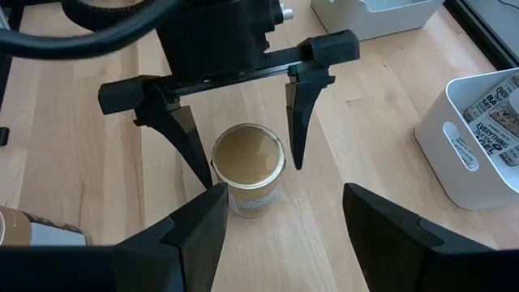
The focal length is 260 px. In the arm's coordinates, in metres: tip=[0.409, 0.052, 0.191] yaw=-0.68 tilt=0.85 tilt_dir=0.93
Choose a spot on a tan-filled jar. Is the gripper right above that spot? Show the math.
Tan-filled jar: pixel (249, 162)
Where the gripper would land: (278, 250)
Offset right in the picture ≈ -0.024 m
Offset up in the picture ≈ 0.053 m
Picture right, in the arm's axes = (cos(yaw), sin(yaw)) = (cos(-0.68), sin(-0.68)) = (0.778, -0.629)
Picture up, in the arm's axes = (-sin(yaw), cos(yaw)) = (0.629, 0.778)
Move = offset right × picture right + offset up × picture up = -0.024 × (0.778, -0.629) + 0.053 × (0.629, 0.778) = (0.015, 0.056) m
New position = tip + move = (0.409, 0.052) + (0.015, 0.056) = (0.424, 0.108) m
Distance to move = √(0.015² + 0.056²) = 0.058 m
Lined up (within 0.02 m)? 0.058 ≥ 0.02, so no
